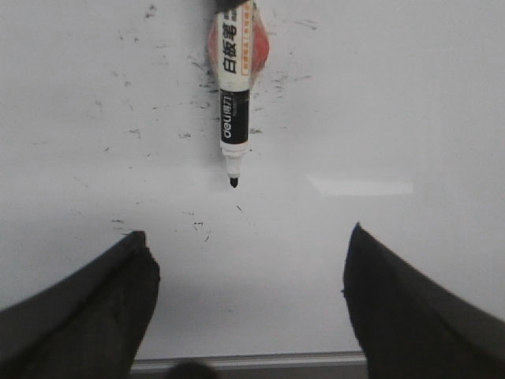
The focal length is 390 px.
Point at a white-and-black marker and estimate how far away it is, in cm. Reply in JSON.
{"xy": [235, 43], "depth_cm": 16.0}
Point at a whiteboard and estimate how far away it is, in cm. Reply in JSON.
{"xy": [377, 110], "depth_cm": 20.4}
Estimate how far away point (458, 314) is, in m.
0.073
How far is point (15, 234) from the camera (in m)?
0.246
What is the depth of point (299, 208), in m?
0.237
